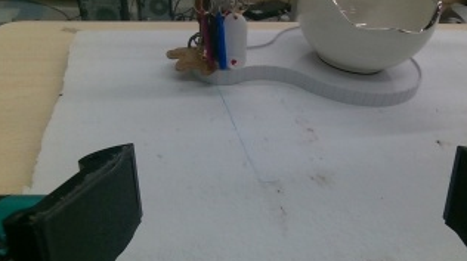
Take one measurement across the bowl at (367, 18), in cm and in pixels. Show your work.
True size ≈ 12.7 cm
Edge pixels: (299, 18), (439, 18)
Size in the image = 439 − 299 = 140 px
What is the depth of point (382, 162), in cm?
24.7
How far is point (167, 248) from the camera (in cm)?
17.2
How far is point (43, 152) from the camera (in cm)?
21.3
